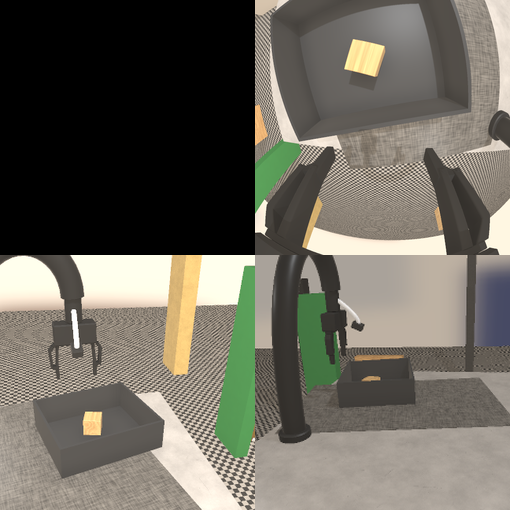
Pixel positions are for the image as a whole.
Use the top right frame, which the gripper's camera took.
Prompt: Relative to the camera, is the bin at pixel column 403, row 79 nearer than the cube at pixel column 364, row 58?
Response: no

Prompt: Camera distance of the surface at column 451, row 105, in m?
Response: Depth: 0.179 metres.

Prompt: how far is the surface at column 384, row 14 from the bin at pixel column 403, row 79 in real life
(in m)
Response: 0.142 metres

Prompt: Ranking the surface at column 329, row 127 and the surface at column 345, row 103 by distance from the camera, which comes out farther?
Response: The surface at column 345, row 103 is deeper.

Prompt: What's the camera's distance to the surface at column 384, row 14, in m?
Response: Depth: 0.168 metres.

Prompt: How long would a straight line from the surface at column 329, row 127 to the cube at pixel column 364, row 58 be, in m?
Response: roughly 0.130 metres

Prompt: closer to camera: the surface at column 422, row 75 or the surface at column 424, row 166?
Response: Closer: the surface at column 422, row 75

